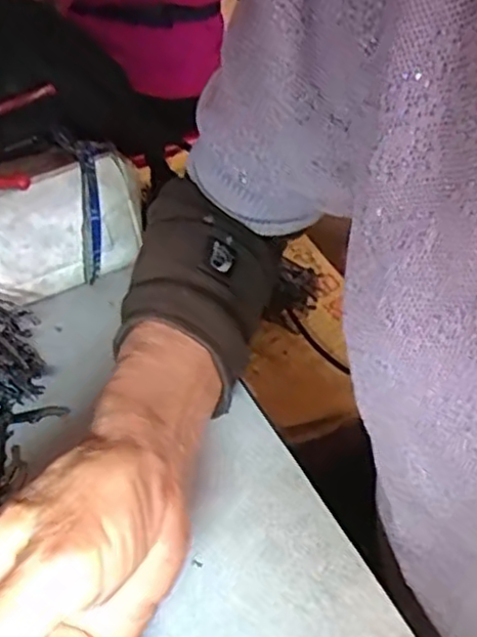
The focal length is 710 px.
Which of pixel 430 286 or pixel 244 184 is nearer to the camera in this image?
pixel 430 286

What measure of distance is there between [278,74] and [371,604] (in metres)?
0.215

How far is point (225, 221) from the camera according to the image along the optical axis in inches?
14.25

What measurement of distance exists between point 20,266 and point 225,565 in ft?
0.756

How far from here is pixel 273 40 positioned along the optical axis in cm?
25.5

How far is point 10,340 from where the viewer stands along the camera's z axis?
395 millimetres

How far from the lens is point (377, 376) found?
24.2 centimetres

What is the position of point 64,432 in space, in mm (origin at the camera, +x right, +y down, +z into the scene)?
(-94, 62, 376)

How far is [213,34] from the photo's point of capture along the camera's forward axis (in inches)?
41.06

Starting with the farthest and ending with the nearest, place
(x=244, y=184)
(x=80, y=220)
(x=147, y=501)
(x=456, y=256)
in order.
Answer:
(x=80, y=220)
(x=244, y=184)
(x=147, y=501)
(x=456, y=256)

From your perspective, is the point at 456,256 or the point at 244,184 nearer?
the point at 456,256

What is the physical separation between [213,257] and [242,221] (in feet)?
0.110

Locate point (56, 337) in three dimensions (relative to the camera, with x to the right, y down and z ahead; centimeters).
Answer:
(-11.4, 1.2, 43.7)

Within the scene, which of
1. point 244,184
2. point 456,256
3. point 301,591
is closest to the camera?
point 456,256

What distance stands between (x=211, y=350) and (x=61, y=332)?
15.6cm

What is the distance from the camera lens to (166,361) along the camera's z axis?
0.293m

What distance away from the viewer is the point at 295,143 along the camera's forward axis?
0.284 m

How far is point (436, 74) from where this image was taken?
20.7 centimetres

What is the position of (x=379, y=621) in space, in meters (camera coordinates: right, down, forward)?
(0.058, 0.125, 0.292)

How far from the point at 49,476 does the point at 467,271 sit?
144 mm

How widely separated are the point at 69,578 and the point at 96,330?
25.8 cm

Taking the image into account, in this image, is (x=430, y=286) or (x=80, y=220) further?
(x=80, y=220)

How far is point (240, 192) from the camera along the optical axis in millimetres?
349
